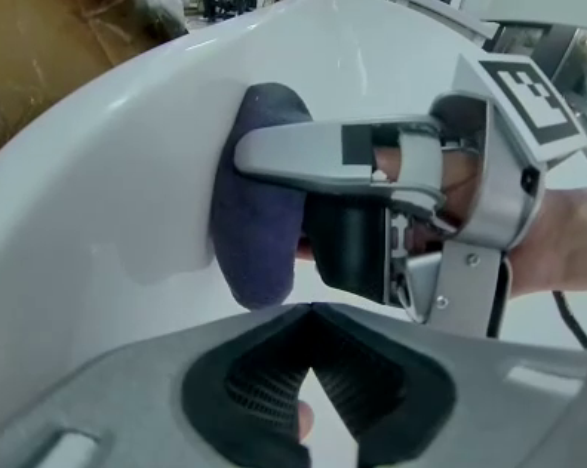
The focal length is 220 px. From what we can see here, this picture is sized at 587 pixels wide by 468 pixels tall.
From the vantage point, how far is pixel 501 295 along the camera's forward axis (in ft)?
0.330

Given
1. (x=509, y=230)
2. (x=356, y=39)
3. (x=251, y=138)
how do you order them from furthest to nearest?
(x=356, y=39), (x=251, y=138), (x=509, y=230)

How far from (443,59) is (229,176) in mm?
877

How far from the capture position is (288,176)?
0.388ft

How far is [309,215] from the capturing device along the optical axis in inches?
5.65

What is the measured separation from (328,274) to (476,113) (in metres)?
0.132

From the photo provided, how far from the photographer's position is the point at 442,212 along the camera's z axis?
107mm

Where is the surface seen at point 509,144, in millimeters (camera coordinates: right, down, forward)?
(108, -41, 77)

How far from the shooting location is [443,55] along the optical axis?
1.708 feet

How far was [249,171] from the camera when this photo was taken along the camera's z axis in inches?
4.94

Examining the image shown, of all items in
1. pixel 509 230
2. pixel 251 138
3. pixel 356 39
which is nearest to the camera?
pixel 509 230

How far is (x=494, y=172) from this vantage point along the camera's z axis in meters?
0.079

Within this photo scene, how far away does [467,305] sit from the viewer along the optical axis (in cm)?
9.9

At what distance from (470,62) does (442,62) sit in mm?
777

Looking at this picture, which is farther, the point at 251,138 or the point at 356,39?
the point at 356,39

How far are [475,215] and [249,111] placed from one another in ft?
0.475

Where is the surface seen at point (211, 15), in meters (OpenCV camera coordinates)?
(-1.699, -4.070, 2.959)

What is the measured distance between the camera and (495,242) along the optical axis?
3.51 inches

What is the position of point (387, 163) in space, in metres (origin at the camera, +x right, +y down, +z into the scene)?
(0.049, -0.036, 0.105)

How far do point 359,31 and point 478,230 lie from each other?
0.784 m

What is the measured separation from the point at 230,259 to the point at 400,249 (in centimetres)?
11.0

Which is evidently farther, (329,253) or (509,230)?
(329,253)
